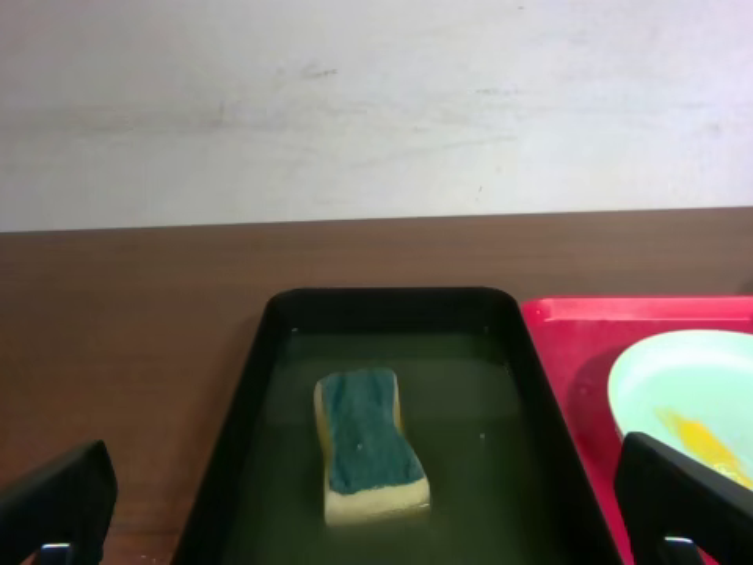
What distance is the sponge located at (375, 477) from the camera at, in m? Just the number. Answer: 0.258
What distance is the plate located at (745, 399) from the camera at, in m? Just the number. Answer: 0.334
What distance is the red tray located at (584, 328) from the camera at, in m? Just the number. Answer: 0.412
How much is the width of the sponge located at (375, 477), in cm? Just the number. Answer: 4.8
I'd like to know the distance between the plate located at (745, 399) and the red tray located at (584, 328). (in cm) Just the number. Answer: 11.5
